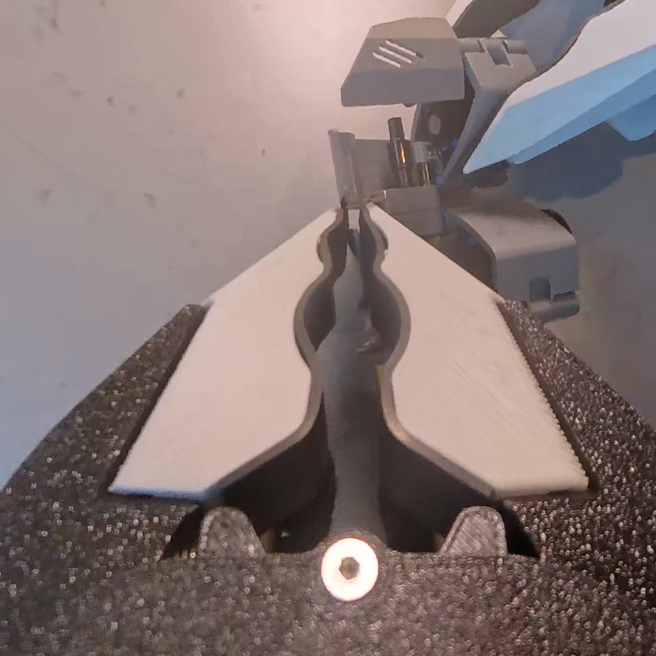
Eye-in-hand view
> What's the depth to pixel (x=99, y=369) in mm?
Pixel (x=99, y=369) lies at roughly 170 mm from the camera.
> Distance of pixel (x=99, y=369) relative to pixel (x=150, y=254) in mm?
Pixel (x=99, y=369) lies at a distance from pixel (x=150, y=254) of about 42 mm.
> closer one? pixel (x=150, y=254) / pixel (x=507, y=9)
Depth-wise, of pixel (x=150, y=254) and pixel (x=507, y=9), the nearer is pixel (x=507, y=9).
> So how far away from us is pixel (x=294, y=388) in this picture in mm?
Relative to the camera, pixel (x=294, y=388) sits at a depth of 81 mm.
